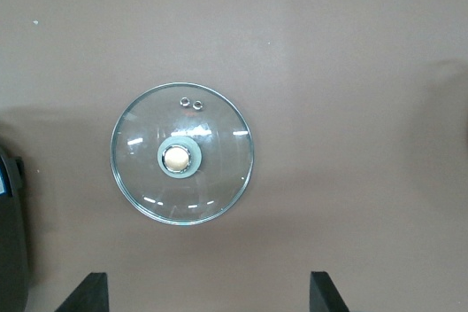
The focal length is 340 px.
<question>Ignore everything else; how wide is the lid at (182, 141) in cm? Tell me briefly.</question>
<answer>Looks like 23.8 centimetres.</answer>
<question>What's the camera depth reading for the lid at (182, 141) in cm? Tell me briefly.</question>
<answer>Maybe 55.5 centimetres.</answer>
